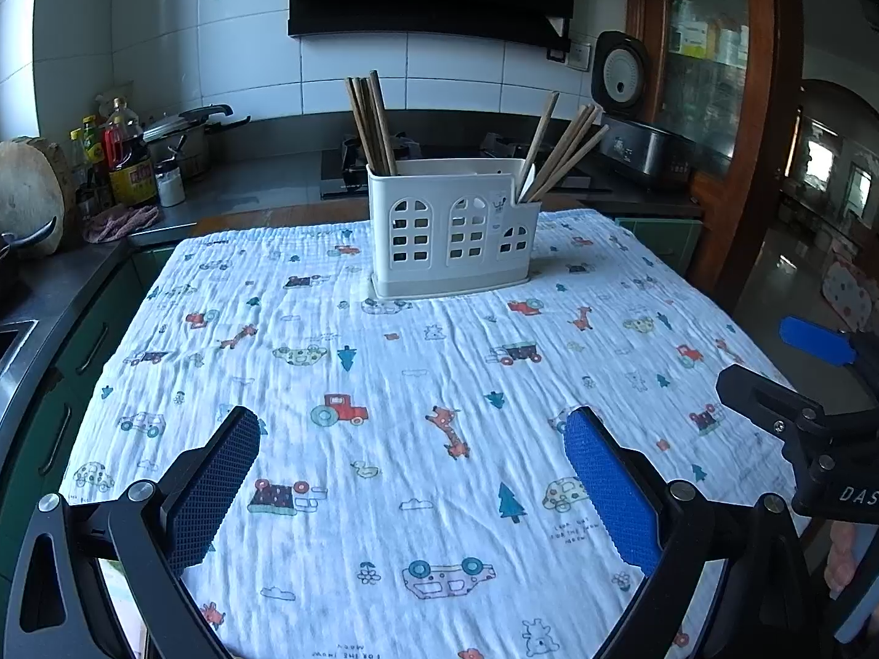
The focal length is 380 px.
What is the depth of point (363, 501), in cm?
23.2
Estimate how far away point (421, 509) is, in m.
0.227
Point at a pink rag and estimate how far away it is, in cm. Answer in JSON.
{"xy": [119, 221], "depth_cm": 60.9}
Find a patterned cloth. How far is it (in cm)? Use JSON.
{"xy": [413, 537], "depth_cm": 21.0}
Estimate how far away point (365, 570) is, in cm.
19.0
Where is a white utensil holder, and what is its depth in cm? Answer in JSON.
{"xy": [450, 226], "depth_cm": 38.7}
